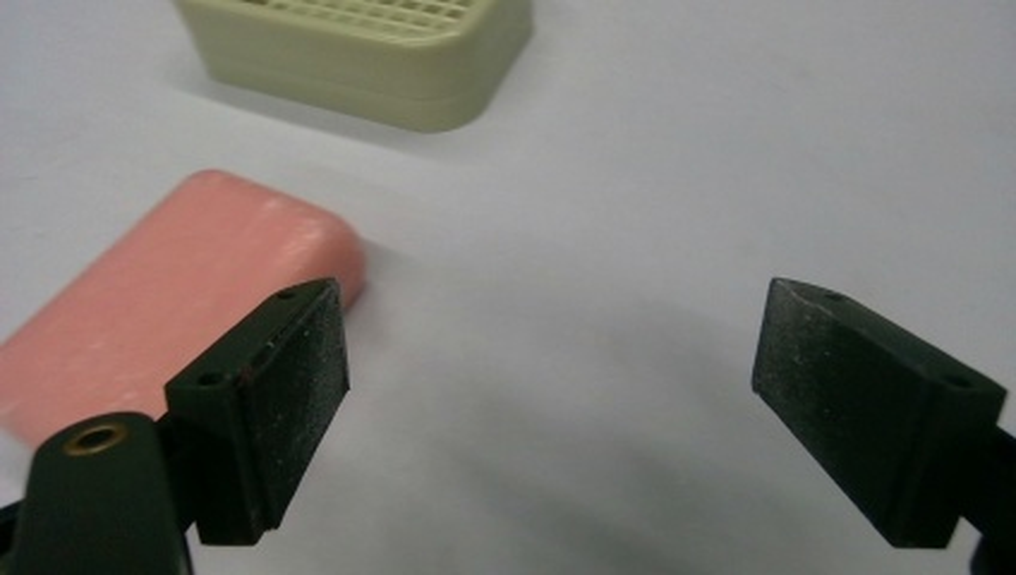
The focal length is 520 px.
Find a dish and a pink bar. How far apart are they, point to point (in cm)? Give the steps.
Dish: at (360, 56), depth ≈ 16.9 cm
Pink bar: at (168, 298), depth ≈ 11.8 cm
Gap across the image ≈ 8.3 cm
Depth gap = 16.9 − 11.8 = 5.1 cm
Distance = √(gap across the image² + depth gap²) = √(8.3² + 5.1²) = 9.7 cm
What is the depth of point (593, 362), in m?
0.137
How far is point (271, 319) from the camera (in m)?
0.078
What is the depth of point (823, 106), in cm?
18.7
